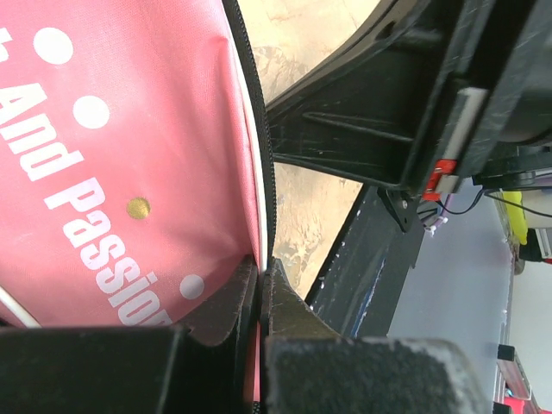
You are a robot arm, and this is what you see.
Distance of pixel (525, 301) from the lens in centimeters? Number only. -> 137.0
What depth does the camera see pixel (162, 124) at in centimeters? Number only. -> 12.5
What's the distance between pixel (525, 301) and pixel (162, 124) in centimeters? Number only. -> 168.0
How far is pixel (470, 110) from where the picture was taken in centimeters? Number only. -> 12.7
